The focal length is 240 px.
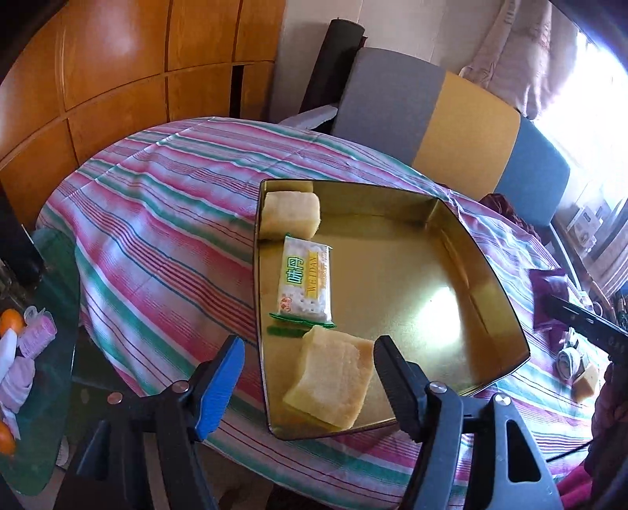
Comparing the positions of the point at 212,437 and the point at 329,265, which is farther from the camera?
the point at 329,265

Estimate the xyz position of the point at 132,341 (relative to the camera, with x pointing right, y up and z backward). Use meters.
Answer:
(-0.168, -0.064, -0.178)

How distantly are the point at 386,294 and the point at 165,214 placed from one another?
0.303m

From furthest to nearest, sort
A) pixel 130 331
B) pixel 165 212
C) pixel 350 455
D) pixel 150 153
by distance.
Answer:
pixel 150 153 → pixel 165 212 → pixel 130 331 → pixel 350 455

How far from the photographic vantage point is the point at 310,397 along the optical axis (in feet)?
0.492

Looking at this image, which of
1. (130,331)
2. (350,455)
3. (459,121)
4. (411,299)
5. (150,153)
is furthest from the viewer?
(459,121)

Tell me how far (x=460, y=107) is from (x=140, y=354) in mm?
1146

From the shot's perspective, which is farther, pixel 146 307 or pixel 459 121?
pixel 459 121

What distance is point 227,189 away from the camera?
0.335m

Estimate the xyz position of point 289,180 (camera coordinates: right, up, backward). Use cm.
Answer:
(-2.5, 11.5, -28.2)

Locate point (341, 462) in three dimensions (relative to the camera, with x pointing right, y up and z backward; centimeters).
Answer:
(2.5, -14.9, -14.7)

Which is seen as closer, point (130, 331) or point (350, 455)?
point (350, 455)

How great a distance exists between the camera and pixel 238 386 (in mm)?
175

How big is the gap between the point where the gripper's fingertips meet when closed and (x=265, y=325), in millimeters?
91

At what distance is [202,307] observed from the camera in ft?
0.694

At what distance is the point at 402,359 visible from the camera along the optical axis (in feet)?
0.296

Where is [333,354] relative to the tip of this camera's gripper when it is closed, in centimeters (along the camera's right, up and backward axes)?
(1.9, -2.5, -4.1)

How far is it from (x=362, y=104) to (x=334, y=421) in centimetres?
105.2

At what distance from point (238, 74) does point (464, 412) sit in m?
1.255

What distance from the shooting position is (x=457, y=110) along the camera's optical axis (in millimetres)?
652

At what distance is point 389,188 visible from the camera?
0.310 meters

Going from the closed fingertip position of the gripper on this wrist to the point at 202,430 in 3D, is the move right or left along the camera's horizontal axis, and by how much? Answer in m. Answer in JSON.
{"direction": "left", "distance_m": 0.034}

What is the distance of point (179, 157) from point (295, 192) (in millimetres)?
297

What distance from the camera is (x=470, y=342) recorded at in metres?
0.230

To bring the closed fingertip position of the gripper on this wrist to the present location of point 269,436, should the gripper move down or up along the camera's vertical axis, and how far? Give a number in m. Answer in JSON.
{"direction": "down", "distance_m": 0.091}

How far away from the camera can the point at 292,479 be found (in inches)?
5.52

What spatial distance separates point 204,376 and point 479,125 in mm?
1105
